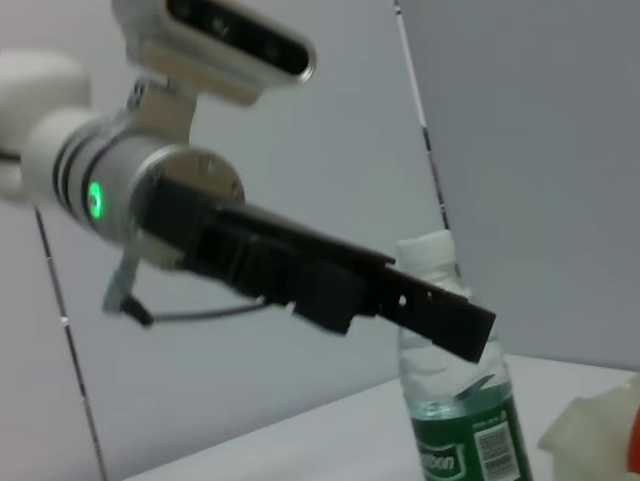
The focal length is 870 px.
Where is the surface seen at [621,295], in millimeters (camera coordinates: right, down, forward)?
(260, 47, 743)

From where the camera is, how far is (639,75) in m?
0.67

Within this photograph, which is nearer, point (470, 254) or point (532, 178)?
point (532, 178)

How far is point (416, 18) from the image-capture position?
3.004 ft

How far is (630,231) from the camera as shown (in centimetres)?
71.4

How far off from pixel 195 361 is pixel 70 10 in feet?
1.17

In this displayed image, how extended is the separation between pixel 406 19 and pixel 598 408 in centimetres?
54.0

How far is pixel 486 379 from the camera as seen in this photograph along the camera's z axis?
468mm

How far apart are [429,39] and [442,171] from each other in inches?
5.54

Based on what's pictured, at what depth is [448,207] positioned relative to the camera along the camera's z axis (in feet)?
3.12

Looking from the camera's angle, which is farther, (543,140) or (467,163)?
(467,163)

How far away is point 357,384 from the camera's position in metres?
0.93

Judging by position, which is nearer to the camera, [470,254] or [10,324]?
[10,324]

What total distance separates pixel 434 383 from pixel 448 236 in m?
0.08

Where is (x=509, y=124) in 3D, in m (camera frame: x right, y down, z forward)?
(0.180, -0.110, 0.822)

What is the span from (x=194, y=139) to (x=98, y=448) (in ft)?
1.01

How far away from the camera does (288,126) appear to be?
2.972ft

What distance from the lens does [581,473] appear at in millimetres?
468

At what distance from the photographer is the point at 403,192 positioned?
947 millimetres

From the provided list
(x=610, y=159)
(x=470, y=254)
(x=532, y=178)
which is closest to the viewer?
(x=610, y=159)

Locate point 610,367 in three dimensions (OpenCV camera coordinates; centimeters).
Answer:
(26.1, 11.4, 77.9)

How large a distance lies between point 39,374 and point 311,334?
26.3 cm

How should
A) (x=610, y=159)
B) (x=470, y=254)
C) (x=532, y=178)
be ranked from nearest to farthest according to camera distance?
(x=610, y=159) < (x=532, y=178) < (x=470, y=254)
